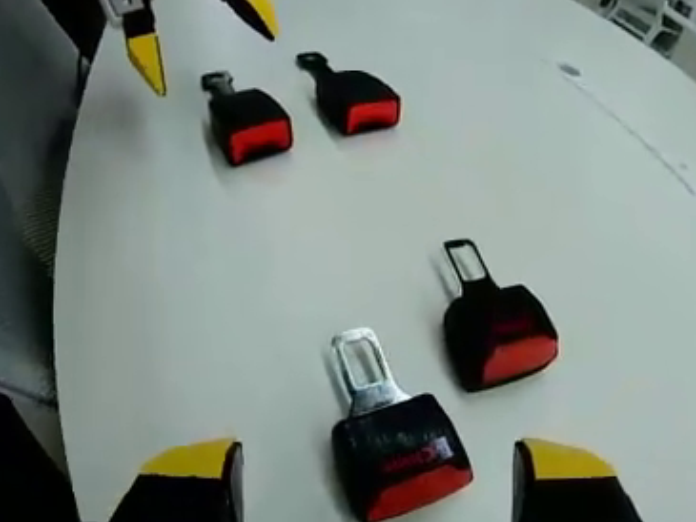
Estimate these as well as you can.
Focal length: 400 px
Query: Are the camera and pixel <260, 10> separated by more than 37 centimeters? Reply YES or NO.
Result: NO
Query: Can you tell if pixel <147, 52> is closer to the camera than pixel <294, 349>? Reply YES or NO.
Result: NO
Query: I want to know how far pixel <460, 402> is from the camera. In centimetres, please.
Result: Pixel <460, 402> sits about 18.7 centimeters away.
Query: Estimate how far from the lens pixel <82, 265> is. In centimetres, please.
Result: Roughly 22.0 centimeters from the viewpoint.
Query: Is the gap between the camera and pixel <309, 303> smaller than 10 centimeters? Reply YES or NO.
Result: NO
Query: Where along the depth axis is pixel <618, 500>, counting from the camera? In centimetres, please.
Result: I'd estimate 6.2 centimeters.
